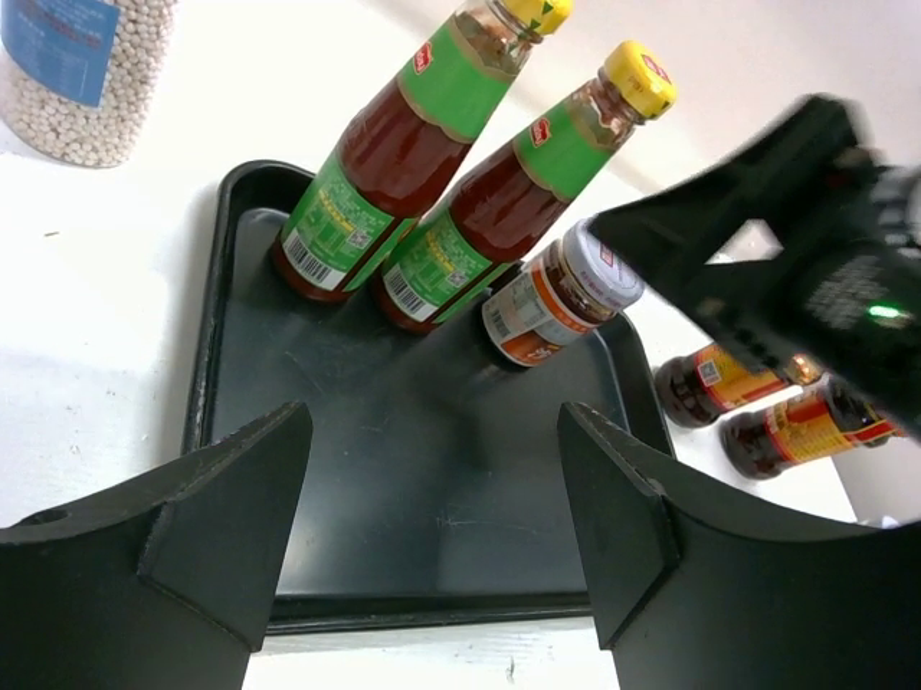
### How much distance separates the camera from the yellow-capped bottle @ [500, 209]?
Roughly 26.8 cm.

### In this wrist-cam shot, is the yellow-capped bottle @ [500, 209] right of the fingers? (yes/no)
Yes.

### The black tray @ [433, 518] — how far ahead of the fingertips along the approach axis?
Roughly 3.7 cm.

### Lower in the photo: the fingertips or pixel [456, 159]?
The fingertips.

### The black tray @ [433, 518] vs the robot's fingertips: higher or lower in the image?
Lower.

